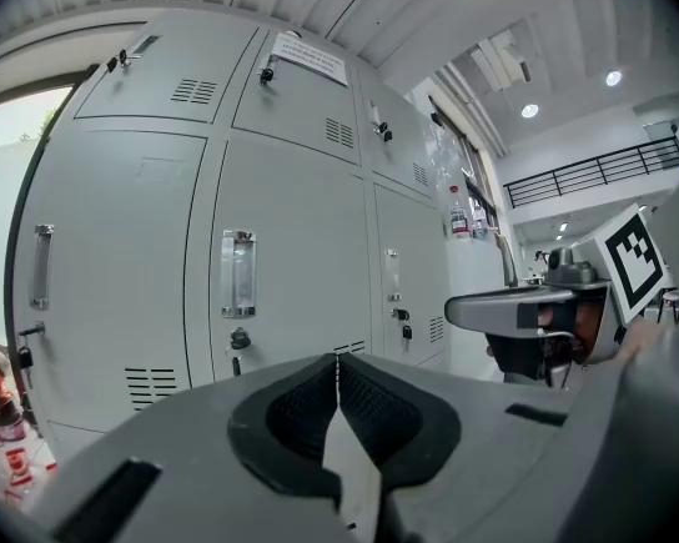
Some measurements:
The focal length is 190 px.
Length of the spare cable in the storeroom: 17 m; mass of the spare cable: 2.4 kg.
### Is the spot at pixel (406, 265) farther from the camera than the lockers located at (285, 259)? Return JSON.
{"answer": true}

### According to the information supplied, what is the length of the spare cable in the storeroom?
The spare cable in the storeroom is 17 m long.

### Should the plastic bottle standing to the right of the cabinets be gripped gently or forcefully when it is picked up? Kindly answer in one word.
Gently

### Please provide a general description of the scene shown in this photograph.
The photograph shows an indoor space with a high white ceiling, where a bank of metal storage compartments fills much of the view. A gripper occupies the foreground, and another device bearing a black-and-white square marker is visible on the right. An upper level with a railing can be seen in the background.

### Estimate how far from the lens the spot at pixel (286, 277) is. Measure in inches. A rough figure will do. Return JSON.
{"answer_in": 10}

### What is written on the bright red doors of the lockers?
The locker doors are grey rather than bright red.

